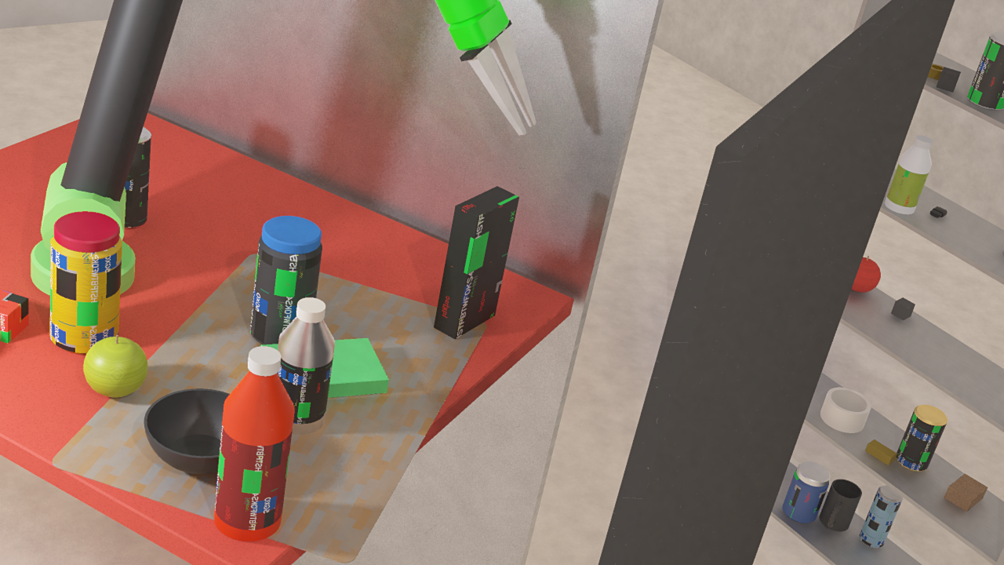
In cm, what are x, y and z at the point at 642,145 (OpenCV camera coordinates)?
(46.3, -45.0, 448.9)

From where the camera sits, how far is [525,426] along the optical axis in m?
2.022

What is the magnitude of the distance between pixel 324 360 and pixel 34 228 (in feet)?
1.782

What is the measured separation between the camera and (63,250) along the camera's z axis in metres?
1.498

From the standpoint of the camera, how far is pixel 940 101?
4.402m

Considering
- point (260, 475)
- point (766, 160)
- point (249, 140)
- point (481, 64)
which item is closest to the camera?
point (766, 160)

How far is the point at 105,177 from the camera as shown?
1599 millimetres

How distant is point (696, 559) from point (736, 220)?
0.566 m

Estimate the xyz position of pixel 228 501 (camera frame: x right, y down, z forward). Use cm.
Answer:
(-26.7, 21.3, 133.2)

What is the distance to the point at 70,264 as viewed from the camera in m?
1.500

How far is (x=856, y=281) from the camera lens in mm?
2746

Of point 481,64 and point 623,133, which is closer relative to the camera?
point 481,64

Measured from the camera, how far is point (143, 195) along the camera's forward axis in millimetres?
1803

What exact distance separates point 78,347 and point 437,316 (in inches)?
17.27

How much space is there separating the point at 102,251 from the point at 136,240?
0.296 m

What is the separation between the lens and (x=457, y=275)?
1.689 m

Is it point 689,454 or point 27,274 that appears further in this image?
point 27,274
